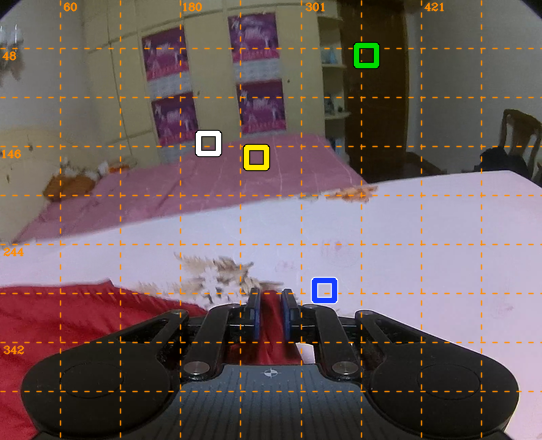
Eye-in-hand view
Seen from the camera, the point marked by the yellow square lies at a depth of 1.37 m.
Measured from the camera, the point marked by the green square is 2.05 m away.
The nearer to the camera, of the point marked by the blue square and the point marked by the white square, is the point marked by the blue square.
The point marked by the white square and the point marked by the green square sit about 1.90 m from each other.
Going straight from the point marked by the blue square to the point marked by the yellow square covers 1.25 m.
